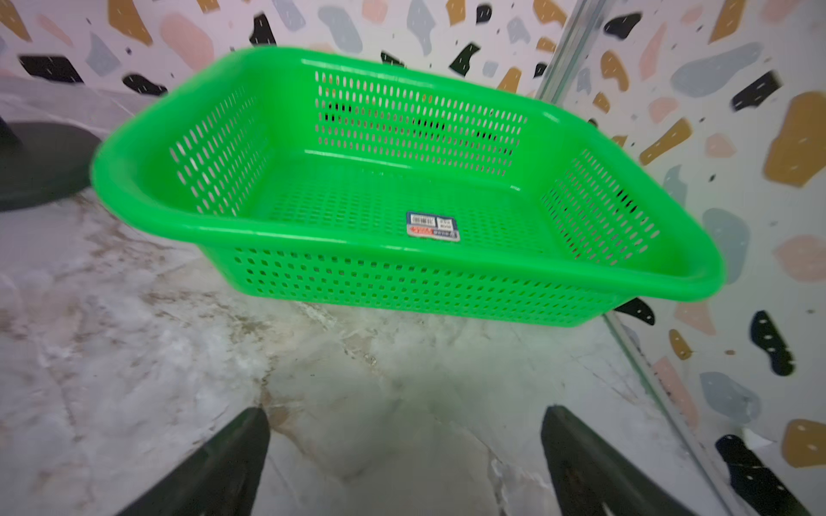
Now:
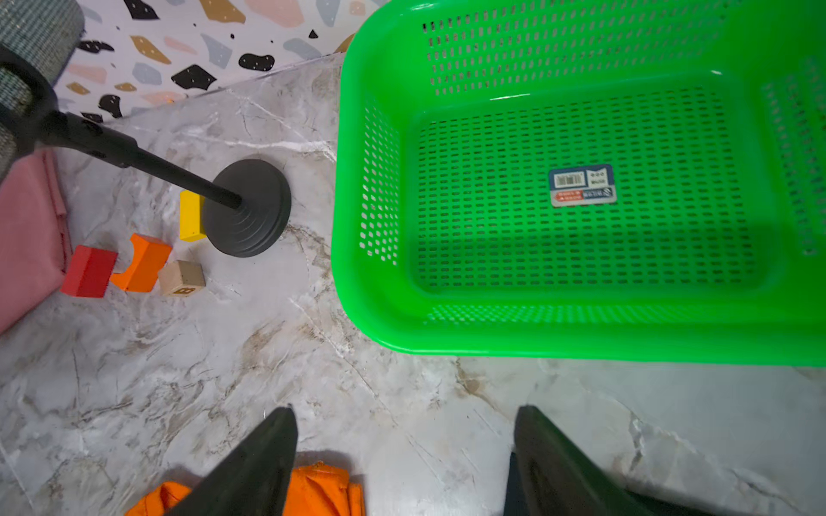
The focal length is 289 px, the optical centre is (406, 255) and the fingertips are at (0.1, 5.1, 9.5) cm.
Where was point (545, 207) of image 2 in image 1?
[401, 234]
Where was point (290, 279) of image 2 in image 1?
[29, 249]
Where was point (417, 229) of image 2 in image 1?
[268, 217]
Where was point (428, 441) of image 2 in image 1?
out of view
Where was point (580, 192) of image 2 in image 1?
[431, 230]
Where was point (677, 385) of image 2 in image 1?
[530, 412]
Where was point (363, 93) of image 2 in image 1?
[239, 82]
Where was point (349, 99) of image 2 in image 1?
[218, 71]
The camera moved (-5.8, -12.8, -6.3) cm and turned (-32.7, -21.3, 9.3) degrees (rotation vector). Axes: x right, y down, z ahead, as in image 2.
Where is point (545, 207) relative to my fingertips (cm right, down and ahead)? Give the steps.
In image 1: (401, 234)
Lens distortion: small
Corrected for the turn = (401, 234) rotated by (32.7, 21.3, -9.3) degrees = (508, 18)
Parallax in y = 18 - 207 = -189 px
Pixels from centre = 18 - 255 = -237 px
Depth = (focal length × move down - pixels from centre × move ahead) / parallax = (289 × (-12.8) - (-237) × (-6.3)) / (-189) = (-3699.2 - 1493.1) / (-189) = -5192.3 / (-189) = 27.5 cm
Right of the camera ≈ 13.2 cm
Down from the camera ≈ -4.3 cm
From the fingertips = (right, down, depth) - fingertips = (13.2, -4.3, 27.5) - (0.1, 5.1, 9.5) = (13.1, -9.4, 18.0) cm
Between the fingers? no
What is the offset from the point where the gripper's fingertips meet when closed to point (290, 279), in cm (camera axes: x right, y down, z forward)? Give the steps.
In image 1: (29, 249)
Lens distortion: small
Corrected for the turn = (29, 249) rotated by (32.7, 21.3, -9.3) degrees = (199, 139)
Parallax in y = 139 - 279 = -140 px
Pixels from centre = 139 - 255 = -116 px
Depth = (focal length × move down - pixels from centre × move ahead) / parallax = (289 × (-12.8) - (-116) × (-6.3)) / (-140) = (-3699.2 - 730.8) / (-140) = -4430 / (-140) = 31.6 cm
Right of the camera ≈ -12.7 cm
Down from the camera ≈ 2.4 cm
From the fingertips = (right, down, depth) - fingertips = (-12.7, 2.4, 31.6) - (0.1, 5.1, 9.5) = (-12.8, -2.7, 22.1) cm
Between the fingers? no
